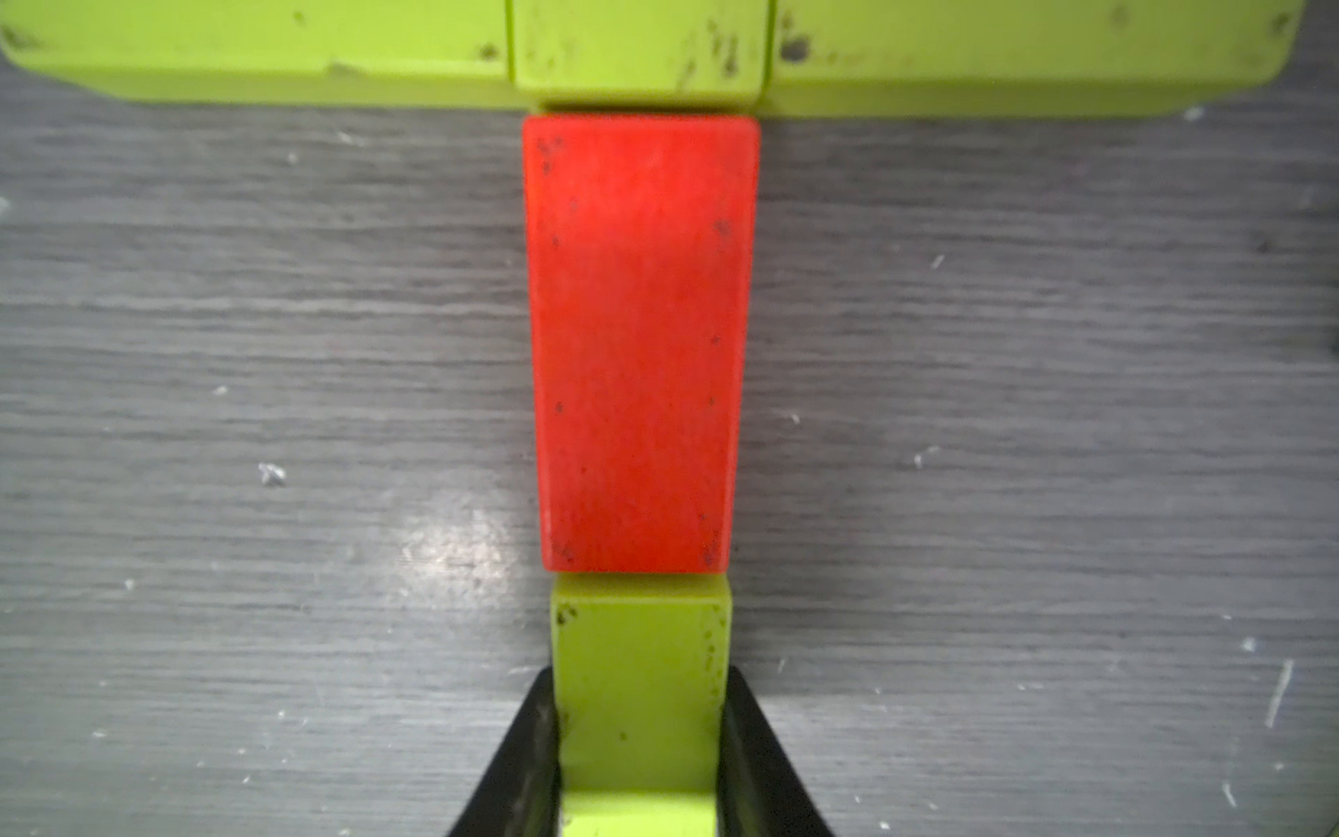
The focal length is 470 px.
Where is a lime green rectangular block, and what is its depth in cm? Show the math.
Pixel: (634, 806)
Edges: (561, 813), (716, 813)
Size in pixels = 716 - 561 = 155 px
Physical size ~ 2.6 cm
Distance from the camera = focal length * physical size / size in pixels = 470 * 2.6 / 155 = 7.9 cm
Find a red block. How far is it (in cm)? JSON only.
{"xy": [644, 443], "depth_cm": 6.4}
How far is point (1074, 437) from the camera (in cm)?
7.9
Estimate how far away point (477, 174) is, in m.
0.07
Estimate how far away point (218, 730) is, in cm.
10.1
